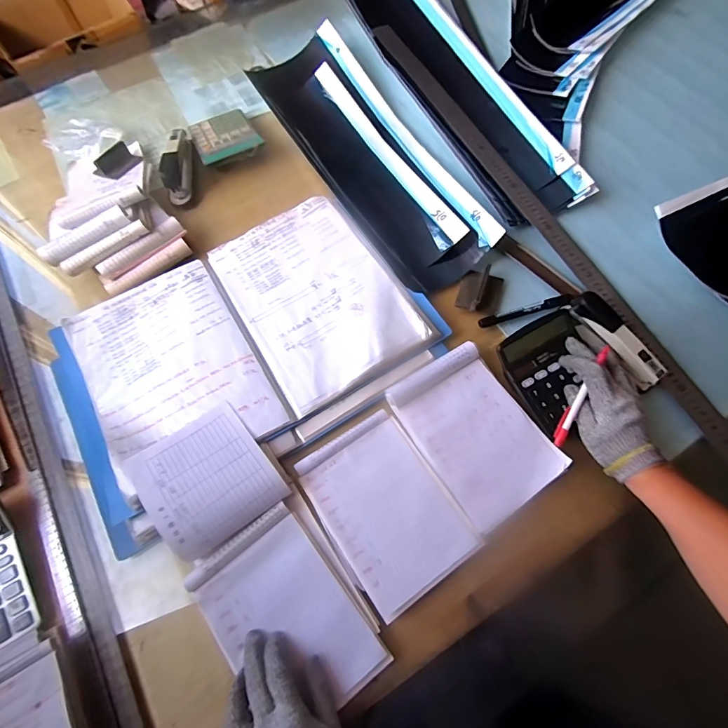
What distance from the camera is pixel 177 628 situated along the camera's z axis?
1.462 ft

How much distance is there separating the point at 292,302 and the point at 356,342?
11.7 centimetres

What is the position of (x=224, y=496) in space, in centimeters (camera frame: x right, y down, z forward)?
(-15.9, 15.1, 45.1)

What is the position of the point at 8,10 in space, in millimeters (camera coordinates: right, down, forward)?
(-1229, -1222, 1369)

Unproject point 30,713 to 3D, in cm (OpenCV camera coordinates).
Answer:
(-31.8, 33.4, 37.8)

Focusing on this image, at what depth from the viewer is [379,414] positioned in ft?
1.676

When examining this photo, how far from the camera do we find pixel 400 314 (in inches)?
21.62

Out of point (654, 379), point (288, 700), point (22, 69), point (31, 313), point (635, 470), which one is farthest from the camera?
point (22, 69)

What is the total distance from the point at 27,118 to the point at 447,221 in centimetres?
84.5

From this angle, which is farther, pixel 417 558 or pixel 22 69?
pixel 22 69

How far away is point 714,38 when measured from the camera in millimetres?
794

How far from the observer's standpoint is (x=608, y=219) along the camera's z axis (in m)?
0.645

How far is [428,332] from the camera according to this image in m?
0.539

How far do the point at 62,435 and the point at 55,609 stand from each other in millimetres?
208

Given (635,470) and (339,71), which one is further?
(339,71)

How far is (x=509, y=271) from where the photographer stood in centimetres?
60.6

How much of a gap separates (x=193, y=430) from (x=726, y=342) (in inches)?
28.81

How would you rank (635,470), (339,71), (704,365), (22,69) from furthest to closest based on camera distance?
(22,69) > (339,71) > (704,365) > (635,470)

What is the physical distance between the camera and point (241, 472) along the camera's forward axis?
464mm

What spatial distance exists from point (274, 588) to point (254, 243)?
47.4 centimetres

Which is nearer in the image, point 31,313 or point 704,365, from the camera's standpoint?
point 704,365

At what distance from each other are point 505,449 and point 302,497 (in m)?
0.256

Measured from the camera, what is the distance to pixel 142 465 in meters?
0.458
